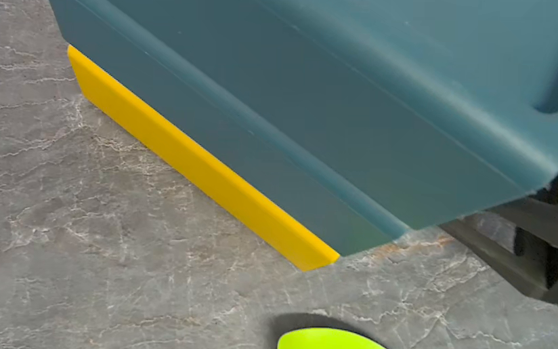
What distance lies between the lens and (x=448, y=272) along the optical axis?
0.36 metres

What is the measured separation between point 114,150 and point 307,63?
0.720ft

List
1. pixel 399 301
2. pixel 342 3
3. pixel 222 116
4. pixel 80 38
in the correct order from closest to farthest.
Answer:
pixel 342 3
pixel 222 116
pixel 80 38
pixel 399 301

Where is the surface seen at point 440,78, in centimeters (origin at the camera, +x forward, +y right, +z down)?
(12.9, 4.2, -2.4)

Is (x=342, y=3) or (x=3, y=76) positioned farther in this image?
(x=3, y=76)

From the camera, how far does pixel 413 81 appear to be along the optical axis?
130 mm

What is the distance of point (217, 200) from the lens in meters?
0.32

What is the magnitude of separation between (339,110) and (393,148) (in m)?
0.02

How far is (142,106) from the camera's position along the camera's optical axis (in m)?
0.27

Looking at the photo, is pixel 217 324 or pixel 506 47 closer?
pixel 506 47

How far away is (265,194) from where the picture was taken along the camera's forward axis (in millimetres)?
251

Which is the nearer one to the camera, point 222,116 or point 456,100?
point 456,100

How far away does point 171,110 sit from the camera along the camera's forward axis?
9.49 inches

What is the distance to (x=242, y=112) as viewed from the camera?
19.6 centimetres

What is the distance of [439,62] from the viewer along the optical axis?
0.13 meters

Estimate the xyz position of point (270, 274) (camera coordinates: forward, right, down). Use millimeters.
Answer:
(328, -8, 64)

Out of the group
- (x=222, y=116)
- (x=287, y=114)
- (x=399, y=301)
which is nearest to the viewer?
(x=287, y=114)

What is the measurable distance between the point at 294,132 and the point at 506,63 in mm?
75

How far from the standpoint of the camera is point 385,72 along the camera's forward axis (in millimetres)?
131

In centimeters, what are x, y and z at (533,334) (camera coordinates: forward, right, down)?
(36.6, 17.4, 10.4)

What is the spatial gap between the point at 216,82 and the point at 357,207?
7.5cm

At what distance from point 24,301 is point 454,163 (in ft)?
0.88

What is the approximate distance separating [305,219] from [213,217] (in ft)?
0.35
